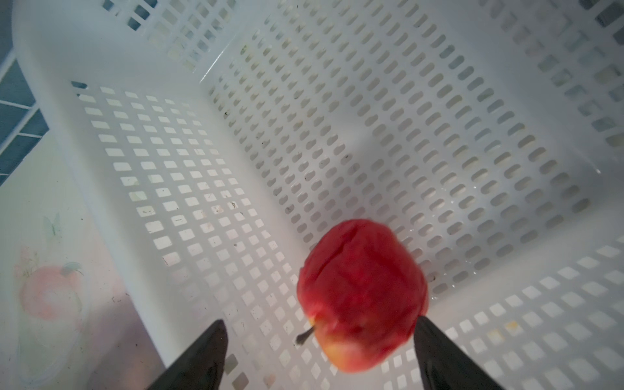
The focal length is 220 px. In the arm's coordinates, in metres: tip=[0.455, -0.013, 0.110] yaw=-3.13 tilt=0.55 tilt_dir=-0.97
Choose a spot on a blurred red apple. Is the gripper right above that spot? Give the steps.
Blurred red apple: pixel (361, 293)
Spot straight below the gripper: (331, 296)
Error right in the image ≈ 0.016 m
Error up in the image ≈ 0.003 m
Image right, in the arm's axes = (cos(yaw), sin(yaw)) = (cos(-3.13), sin(-3.13)) = (-1.000, -0.012)
Image up, in the arm's axes = (-sin(yaw), cos(yaw)) = (0.012, -1.000)
Move = error right × image right + error up × image up = 0.016 × (-1.000, -0.012) + 0.003 × (0.012, -1.000) = (-0.016, -0.003) m
New position = tip + move = (0.455, -0.013) + (-0.016, -0.003) = (0.439, -0.016) m
Distance to move = √((-0.016)² + (-0.003)²) = 0.016 m
Lined up (within 0.02 m)? 0.016 < 0.02, so yes
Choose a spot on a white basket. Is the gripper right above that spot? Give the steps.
White basket: pixel (371, 118)
Spot straight below the gripper: (331, 296)
Error right in the image ≈ 0.016 m
Error up in the image ≈ 0.110 m
Image right, in the arm's axes = (cos(yaw), sin(yaw)) = (cos(-3.13), sin(-3.13)) = (-1.000, -0.012)
Image up, in the arm's axes = (-sin(yaw), cos(yaw)) = (0.012, -1.000)
Move = error right × image right + error up × image up = 0.016 × (-1.000, -0.012) + 0.110 × (0.012, -1.000) = (-0.015, -0.110) m
New position = tip + move = (0.455, -0.013) + (-0.015, -0.110) = (0.440, -0.123) m
Distance to move = √((-0.015)² + (-0.110)²) = 0.111 m
Lined up (within 0.02 m)? 0.111 ≥ 0.02, so no
